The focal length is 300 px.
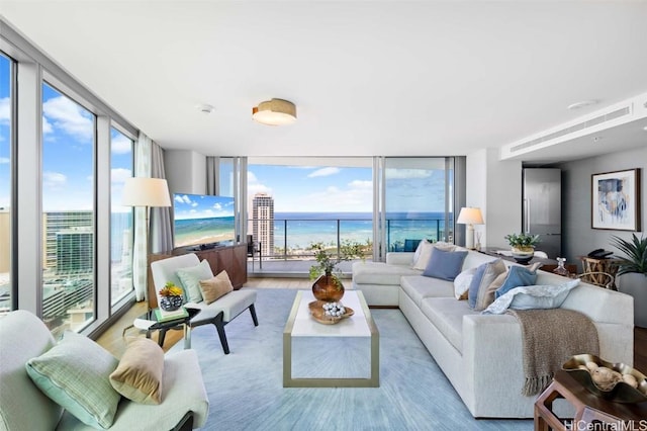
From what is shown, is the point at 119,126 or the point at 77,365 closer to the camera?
the point at 77,365

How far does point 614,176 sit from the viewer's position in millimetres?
4289

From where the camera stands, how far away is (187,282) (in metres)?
2.94

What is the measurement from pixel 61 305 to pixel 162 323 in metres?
1.27

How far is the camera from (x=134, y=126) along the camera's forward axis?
4.00 meters

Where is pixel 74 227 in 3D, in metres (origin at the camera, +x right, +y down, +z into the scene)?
(-2.41, 0.11, 2.92)

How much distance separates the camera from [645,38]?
184 centimetres

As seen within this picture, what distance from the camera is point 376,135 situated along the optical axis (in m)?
4.18

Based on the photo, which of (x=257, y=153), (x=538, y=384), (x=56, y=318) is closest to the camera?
(x=538, y=384)

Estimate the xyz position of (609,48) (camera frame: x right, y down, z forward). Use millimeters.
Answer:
(1840, -1078, 1941)

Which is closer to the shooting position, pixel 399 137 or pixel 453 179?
pixel 399 137

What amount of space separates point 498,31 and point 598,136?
2619 millimetres

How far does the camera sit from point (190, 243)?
14.7 feet

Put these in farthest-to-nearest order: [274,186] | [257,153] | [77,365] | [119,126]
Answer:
1. [274,186]
2. [257,153]
3. [119,126]
4. [77,365]

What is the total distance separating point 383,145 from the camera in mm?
4789

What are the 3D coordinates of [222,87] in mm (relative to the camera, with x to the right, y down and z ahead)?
(-867, -1102, 2598)

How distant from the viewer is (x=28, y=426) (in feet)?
3.57

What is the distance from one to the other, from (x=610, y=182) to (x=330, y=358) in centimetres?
475

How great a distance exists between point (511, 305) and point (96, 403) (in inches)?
91.9

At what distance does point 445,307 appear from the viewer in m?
2.66

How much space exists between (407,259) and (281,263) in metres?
3.34

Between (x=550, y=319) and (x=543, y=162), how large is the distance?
429 cm
